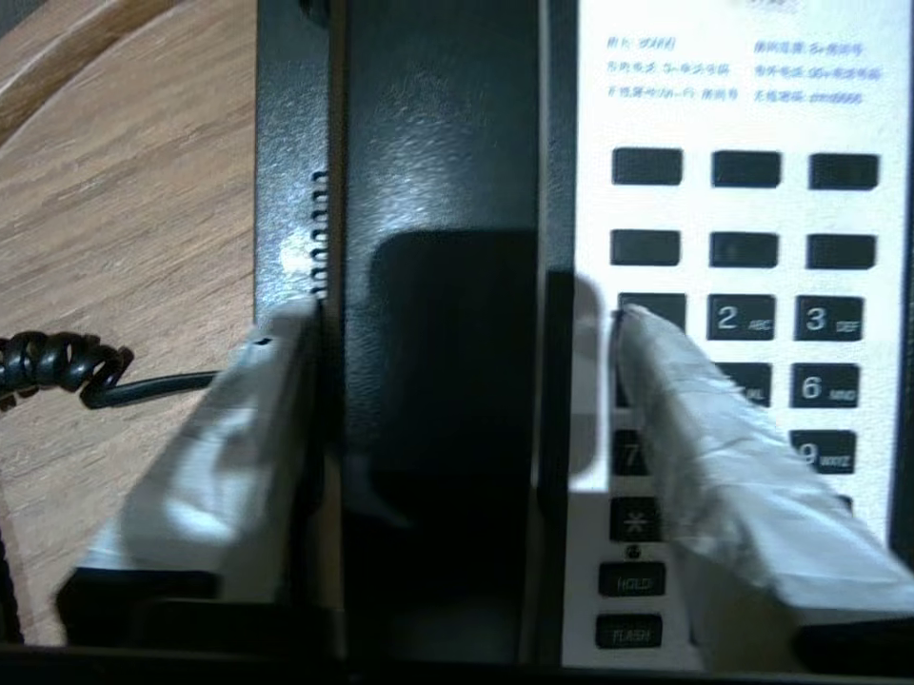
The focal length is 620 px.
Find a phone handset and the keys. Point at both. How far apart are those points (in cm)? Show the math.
Phone handset: pixel (440, 190), depth ≈ 8.6 cm
Keys: pixel (743, 319), depth ≈ 13.1 cm
Difference across the image ≈ 6.9 cm
Depth difference = 13.1 − 8.6 = 4.5 cm
Distance = √(difference across the image² + depth difference²) = √(6.9² + 4.5²) = 8.2 cm
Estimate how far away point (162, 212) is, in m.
0.175
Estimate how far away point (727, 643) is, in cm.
6.7
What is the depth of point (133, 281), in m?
0.174
